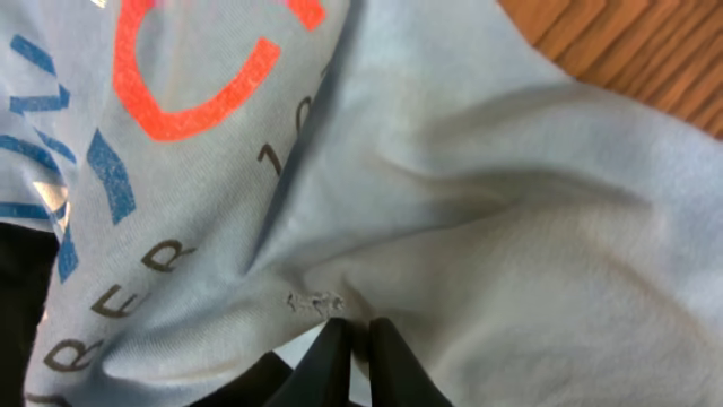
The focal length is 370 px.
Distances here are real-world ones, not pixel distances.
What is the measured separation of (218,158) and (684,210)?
0.145 m

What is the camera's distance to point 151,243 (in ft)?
0.334

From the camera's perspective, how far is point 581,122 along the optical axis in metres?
0.117

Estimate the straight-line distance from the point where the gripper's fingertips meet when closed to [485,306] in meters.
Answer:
0.045

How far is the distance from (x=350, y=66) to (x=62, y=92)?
0.103m

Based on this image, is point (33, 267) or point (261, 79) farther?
point (33, 267)

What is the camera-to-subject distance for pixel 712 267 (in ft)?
0.381

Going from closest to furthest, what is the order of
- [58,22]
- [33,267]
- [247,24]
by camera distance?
[247,24] → [58,22] → [33,267]

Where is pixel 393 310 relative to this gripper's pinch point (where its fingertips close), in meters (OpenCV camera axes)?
(0.012, 0.000, 0.024)

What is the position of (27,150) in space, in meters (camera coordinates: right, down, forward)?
(-0.128, -0.020, 0.140)

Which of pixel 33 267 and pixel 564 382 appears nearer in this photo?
pixel 564 382

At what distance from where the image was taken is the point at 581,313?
0.112 m

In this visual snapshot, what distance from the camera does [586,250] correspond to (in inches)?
4.45

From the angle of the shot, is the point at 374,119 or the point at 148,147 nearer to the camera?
the point at 148,147

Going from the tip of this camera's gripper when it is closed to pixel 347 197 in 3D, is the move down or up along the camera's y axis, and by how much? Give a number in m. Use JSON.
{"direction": "up", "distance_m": 0.036}

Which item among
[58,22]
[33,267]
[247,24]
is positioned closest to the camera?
[247,24]

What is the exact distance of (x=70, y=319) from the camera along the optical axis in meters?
0.104

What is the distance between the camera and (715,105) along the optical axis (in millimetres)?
124

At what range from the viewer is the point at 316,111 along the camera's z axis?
0.411 feet

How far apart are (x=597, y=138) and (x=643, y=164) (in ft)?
0.056

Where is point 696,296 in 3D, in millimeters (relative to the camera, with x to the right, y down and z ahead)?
(108, 30, 116)

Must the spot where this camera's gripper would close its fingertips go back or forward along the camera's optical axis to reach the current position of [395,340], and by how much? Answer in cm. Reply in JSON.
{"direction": "back", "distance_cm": 1.9}

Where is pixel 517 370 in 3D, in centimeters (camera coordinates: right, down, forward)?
(5.1, 5.4, 11.7)

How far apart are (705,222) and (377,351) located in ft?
0.383

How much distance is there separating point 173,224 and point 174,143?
23 mm

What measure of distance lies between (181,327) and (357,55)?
10.7 cm

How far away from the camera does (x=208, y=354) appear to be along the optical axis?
0.390ft
